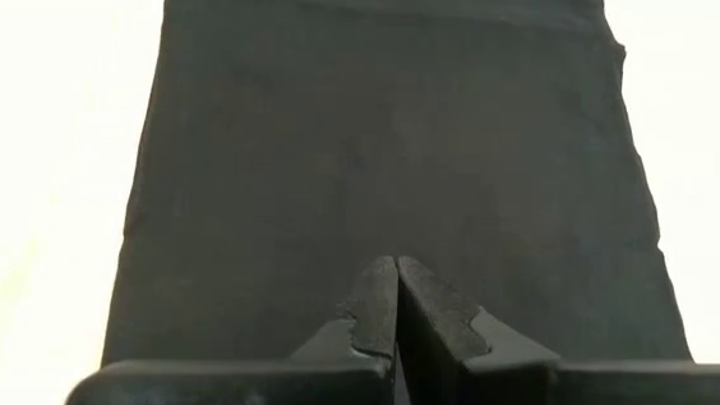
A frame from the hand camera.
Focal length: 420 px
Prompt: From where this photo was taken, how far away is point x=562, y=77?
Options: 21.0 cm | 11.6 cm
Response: 21.0 cm

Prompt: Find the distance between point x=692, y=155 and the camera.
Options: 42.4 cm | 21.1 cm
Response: 21.1 cm

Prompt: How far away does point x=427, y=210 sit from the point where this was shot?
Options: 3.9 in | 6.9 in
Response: 6.9 in

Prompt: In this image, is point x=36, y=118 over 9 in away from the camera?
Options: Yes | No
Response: No

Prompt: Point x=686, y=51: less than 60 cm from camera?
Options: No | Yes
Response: Yes

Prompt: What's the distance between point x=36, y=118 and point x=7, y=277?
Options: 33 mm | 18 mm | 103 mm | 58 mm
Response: 58 mm

